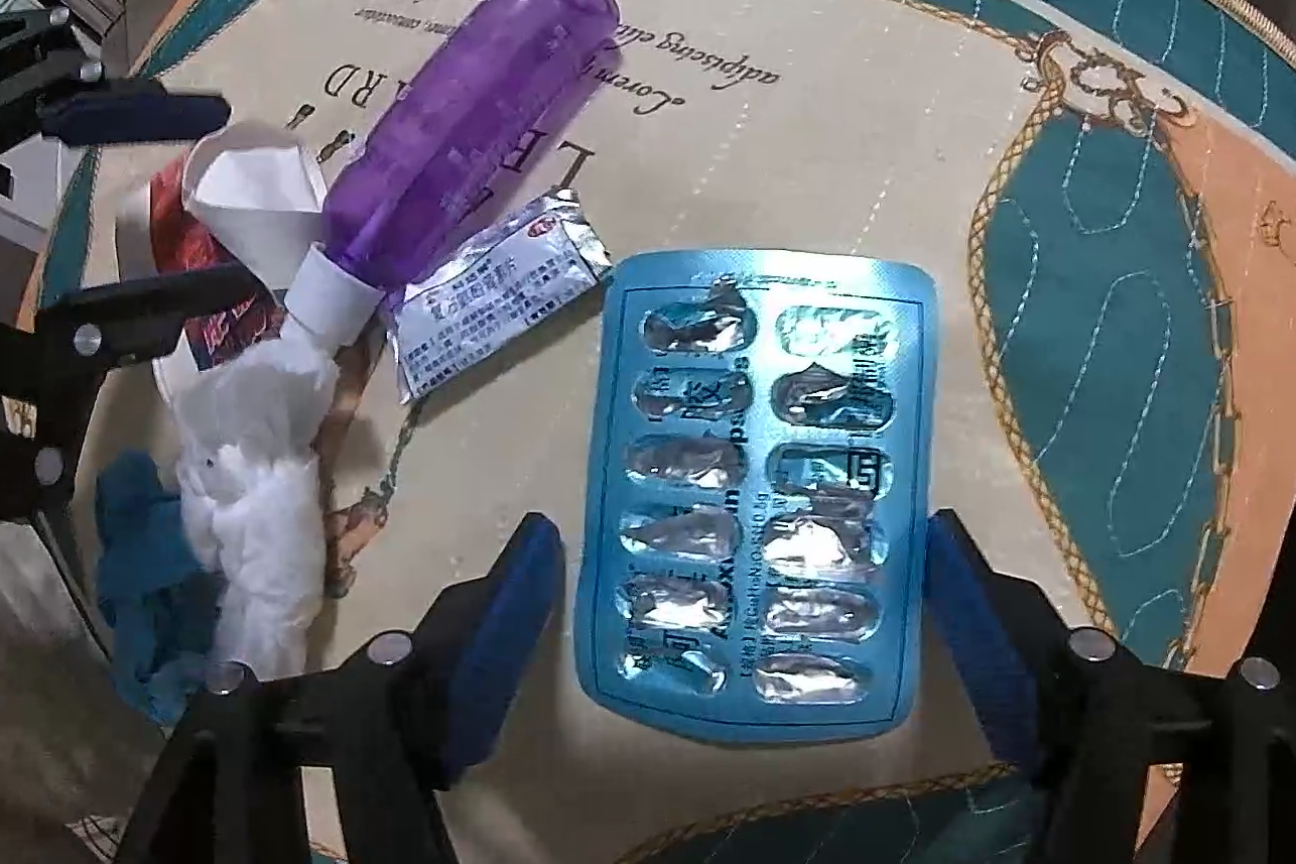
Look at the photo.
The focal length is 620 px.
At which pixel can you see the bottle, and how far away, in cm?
(466, 124), 12.3 cm
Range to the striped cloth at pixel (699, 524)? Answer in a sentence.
There isn't a striped cloth in this view.
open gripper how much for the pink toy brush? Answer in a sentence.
The camera can't see the pink toy brush from here.
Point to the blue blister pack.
(758, 487)
